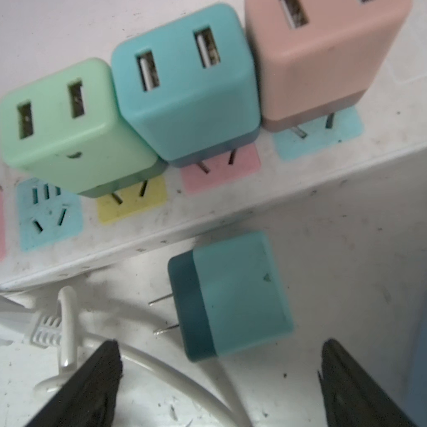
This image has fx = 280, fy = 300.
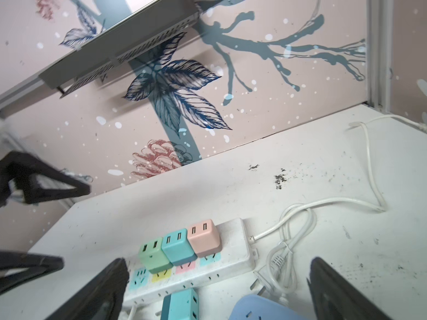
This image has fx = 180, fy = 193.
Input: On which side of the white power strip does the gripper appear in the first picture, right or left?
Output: Left.
